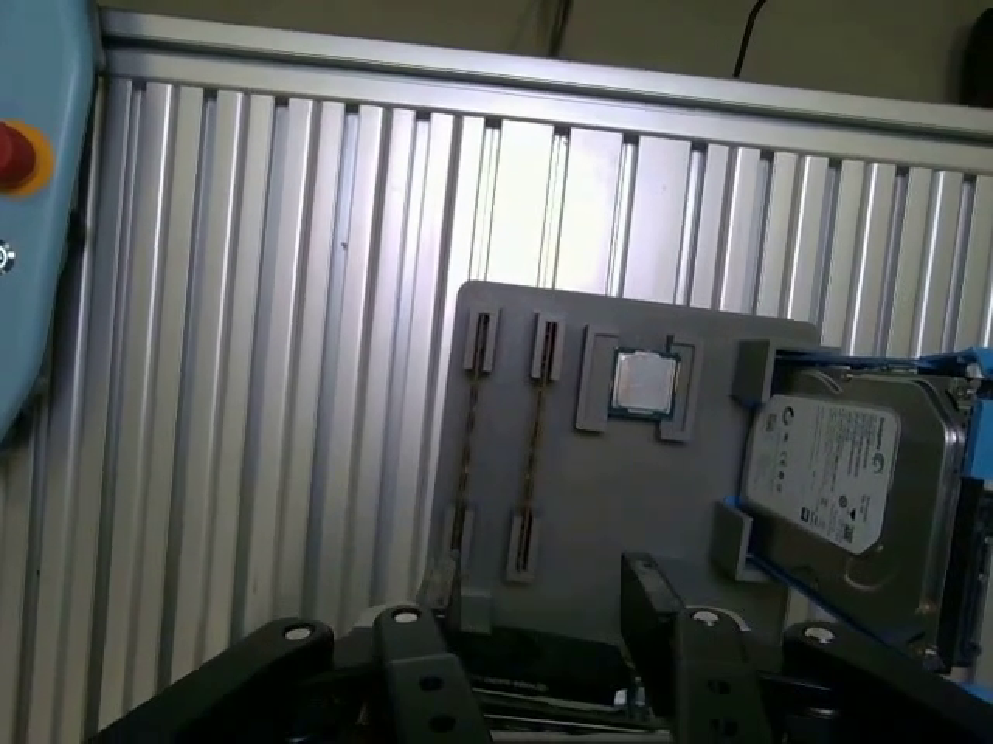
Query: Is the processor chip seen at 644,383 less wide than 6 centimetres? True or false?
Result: True
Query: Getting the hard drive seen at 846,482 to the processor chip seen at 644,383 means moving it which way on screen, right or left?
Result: Left
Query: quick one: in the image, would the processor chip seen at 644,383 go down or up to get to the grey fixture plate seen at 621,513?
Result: Down
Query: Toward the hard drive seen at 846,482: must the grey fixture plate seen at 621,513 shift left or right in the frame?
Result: Right
